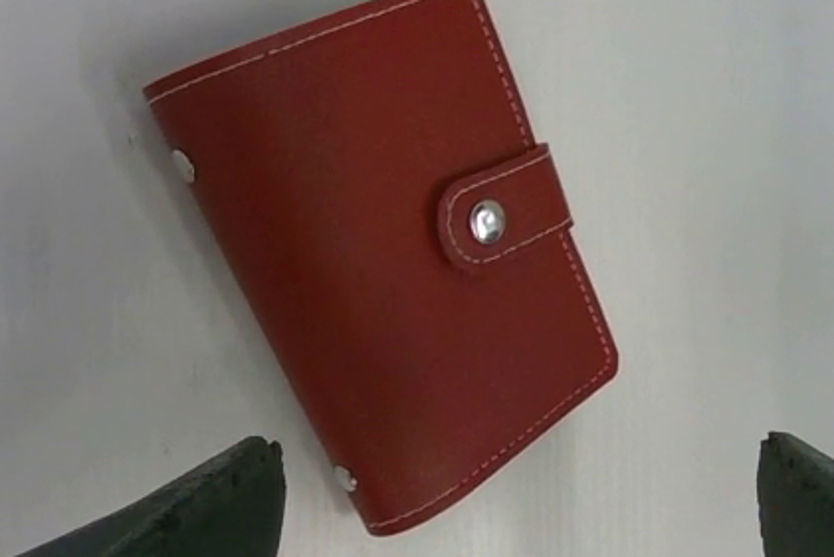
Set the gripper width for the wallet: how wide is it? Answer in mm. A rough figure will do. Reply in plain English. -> Around 77 millimetres, I'd say.
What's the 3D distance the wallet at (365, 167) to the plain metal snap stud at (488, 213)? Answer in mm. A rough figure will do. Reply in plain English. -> Around 30 millimetres.
